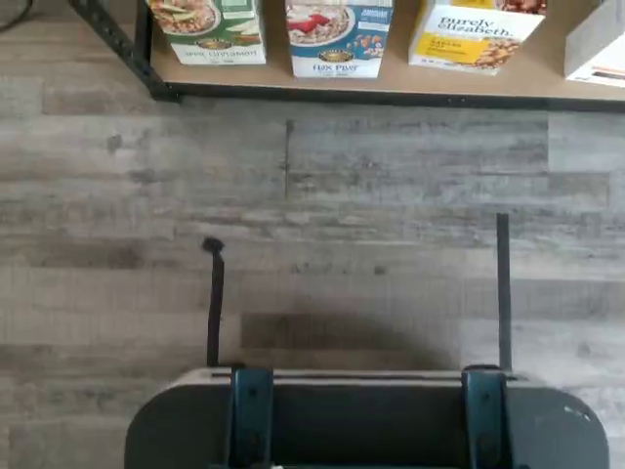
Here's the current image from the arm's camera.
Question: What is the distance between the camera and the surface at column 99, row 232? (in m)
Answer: I'd say 0.96 meters.

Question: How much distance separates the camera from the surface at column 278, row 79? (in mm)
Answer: It's about 883 millimeters away.

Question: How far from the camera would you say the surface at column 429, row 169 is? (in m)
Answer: Maybe 0.95 meters.

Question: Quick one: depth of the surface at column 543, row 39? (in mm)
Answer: Maybe 885 millimeters.

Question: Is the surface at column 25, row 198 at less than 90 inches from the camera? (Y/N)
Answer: Y.

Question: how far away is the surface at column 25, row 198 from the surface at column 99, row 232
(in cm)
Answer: Just about 13 centimeters.

